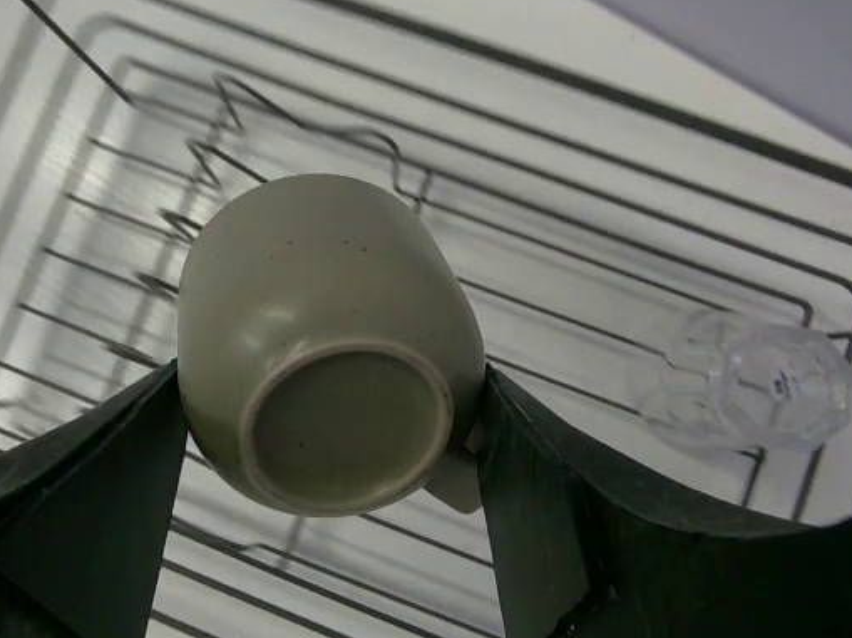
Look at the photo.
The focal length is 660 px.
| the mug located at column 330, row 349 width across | 61mm. |
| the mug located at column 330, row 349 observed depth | 113mm. |
